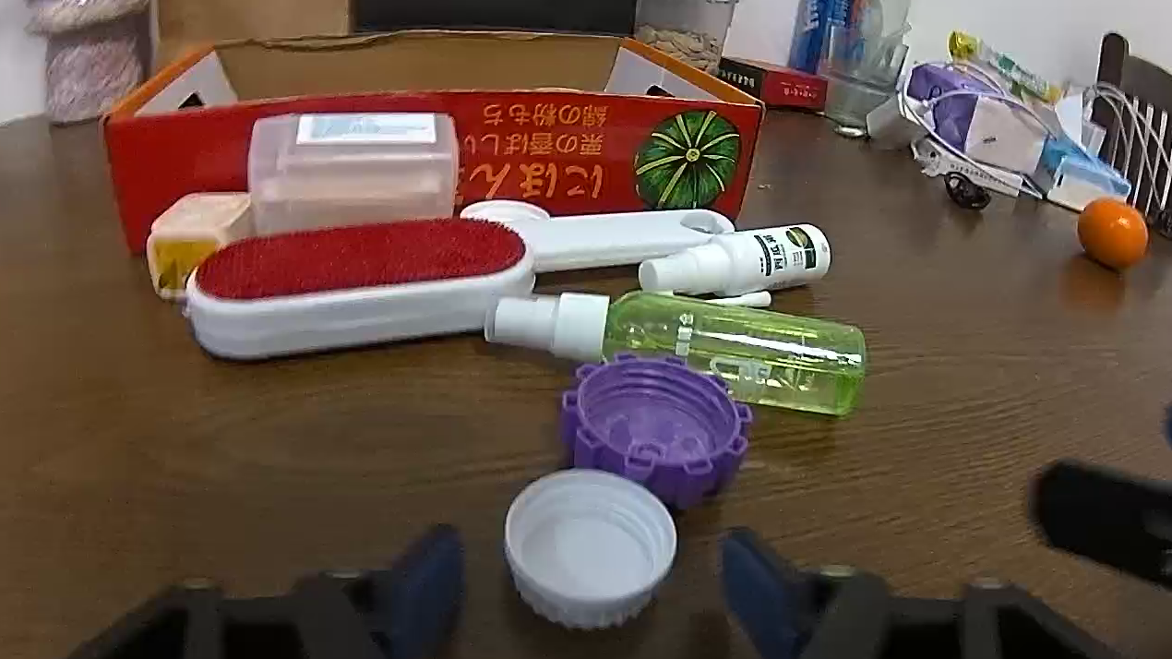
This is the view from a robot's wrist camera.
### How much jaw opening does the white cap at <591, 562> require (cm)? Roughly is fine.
4 cm

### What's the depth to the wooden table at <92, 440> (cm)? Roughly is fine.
18 cm

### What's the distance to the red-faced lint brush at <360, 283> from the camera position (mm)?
223 mm

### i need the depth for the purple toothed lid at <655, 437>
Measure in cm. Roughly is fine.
19 cm

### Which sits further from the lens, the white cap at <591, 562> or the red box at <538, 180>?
the red box

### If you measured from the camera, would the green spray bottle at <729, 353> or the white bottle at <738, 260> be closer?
the green spray bottle

